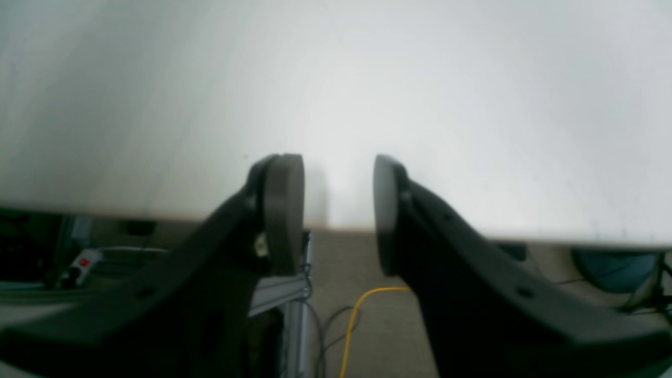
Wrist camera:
Give me the range from the camera to the surface at (474, 246). (Unit: millimeters) Just the number. Answer: 68
Give me the range from the camera to the surface at (220, 76). (Unit: millimeters) Just the number. Answer: 186
Give me the range from the camera to the surface at (14, 85). (Unit: millimeters) Just the number. Answer: 196
Give me the range from the camera to the surface at (9, 54). (Unit: millimeters) Just the number. Answer: 202
